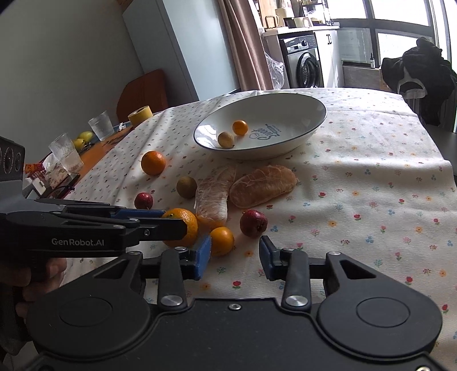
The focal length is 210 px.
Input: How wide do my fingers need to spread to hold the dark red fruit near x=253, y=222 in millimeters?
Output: 25
